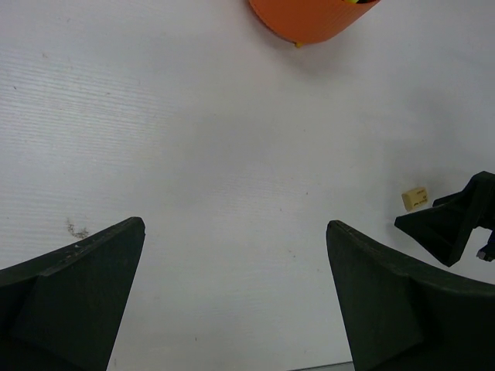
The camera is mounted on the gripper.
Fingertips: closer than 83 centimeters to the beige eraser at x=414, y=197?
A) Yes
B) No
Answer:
A)
